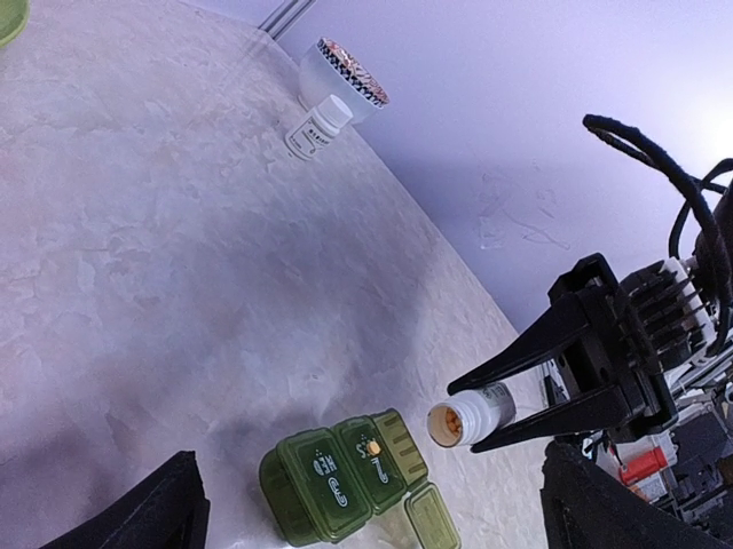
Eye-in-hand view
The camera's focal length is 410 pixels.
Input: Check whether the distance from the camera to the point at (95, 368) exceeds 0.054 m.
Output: yes
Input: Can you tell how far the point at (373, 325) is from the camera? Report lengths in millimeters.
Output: Somewhere near 278 mm.
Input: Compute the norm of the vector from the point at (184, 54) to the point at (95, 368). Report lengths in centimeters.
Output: My estimate is 30.0 cm.
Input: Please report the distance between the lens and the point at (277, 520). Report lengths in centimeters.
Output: Roughly 12.5 cm from the viewpoint.
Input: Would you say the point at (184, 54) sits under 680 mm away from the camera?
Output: yes
